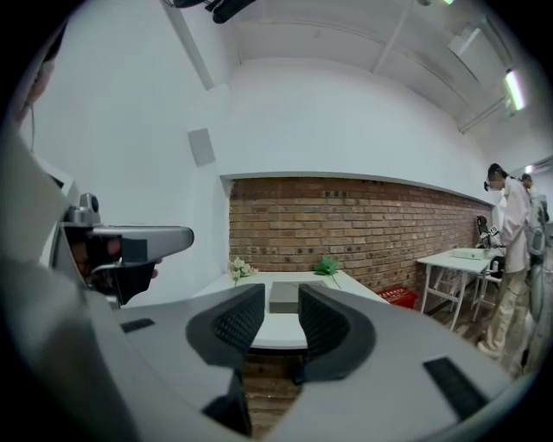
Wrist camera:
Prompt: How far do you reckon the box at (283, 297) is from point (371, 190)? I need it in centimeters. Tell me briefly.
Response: From the box at (283, 297) to point (371, 190) it is 102.8 centimeters.

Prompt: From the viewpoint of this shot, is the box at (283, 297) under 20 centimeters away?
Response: no

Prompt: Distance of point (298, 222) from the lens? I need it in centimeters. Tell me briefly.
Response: Point (298, 222) appears at a camera distance of 92.0 centimeters.

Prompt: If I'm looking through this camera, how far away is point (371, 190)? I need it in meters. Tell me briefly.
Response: The z-distance from the camera to point (371, 190) is 0.936 meters.

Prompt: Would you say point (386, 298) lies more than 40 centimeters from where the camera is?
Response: yes

